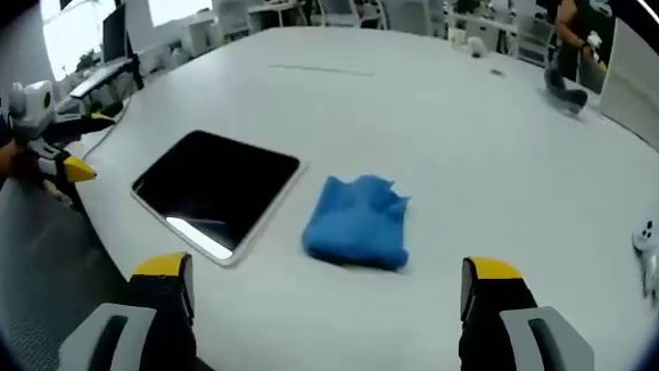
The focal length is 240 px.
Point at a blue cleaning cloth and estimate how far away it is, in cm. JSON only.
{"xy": [359, 222], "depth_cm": 20.4}
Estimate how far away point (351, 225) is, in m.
0.203
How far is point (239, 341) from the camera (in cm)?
14.1
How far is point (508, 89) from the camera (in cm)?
47.0
